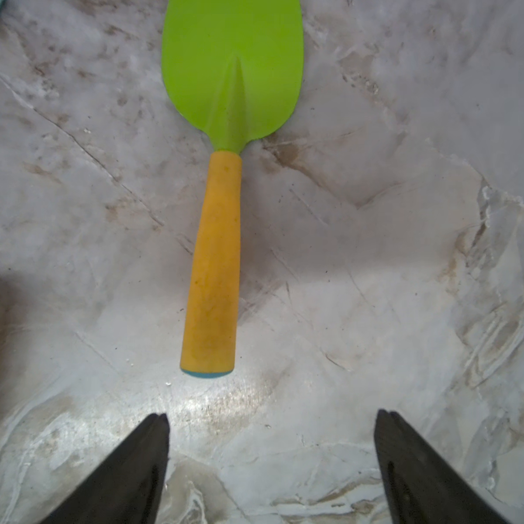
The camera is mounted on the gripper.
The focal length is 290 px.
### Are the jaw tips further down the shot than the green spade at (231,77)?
yes

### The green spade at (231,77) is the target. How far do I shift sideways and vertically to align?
left: 2 centimetres, up: 10 centimetres

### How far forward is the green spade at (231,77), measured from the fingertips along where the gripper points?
approx. 11 centimetres

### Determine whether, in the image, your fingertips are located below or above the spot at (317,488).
above

